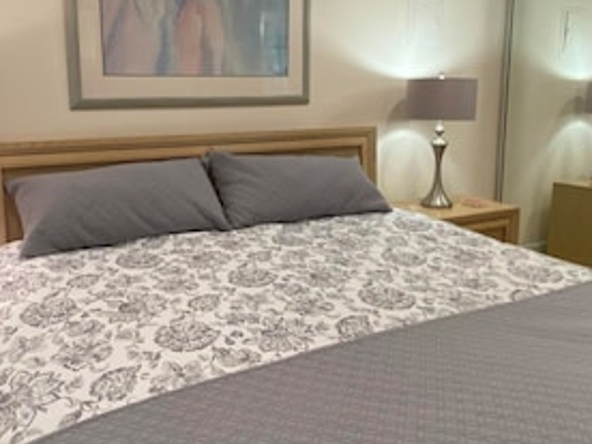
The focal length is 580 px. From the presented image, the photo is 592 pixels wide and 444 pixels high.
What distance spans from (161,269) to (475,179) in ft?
8.46

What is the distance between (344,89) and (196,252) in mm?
1522

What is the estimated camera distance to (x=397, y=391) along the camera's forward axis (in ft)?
4.03

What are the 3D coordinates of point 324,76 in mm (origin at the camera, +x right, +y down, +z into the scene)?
(153, -805, 3093)

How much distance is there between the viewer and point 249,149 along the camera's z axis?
282 centimetres

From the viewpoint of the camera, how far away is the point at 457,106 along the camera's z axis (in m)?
3.13

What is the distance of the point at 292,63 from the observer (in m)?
2.94

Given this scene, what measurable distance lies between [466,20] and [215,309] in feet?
9.12

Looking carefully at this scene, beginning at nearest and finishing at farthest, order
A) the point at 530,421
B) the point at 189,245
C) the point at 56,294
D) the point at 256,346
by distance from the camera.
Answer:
1. the point at 530,421
2. the point at 256,346
3. the point at 56,294
4. the point at 189,245

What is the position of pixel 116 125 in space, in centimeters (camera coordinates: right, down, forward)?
(-81, -44, 255)

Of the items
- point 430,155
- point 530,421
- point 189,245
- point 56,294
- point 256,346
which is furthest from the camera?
point 430,155

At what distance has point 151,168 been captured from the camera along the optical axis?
7.65 ft

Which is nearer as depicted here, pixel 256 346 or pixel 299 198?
pixel 256 346

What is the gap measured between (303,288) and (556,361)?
0.72m

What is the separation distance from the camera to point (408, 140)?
11.5 feet

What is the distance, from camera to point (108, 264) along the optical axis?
194 centimetres

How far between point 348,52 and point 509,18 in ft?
4.22

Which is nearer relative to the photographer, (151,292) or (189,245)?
(151,292)

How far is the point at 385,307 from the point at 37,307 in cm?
97

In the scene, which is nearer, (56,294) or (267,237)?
(56,294)

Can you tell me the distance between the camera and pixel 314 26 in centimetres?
300

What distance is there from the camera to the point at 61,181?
2189 mm

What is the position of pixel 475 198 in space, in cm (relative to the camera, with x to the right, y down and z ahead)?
(114, -17, 376)
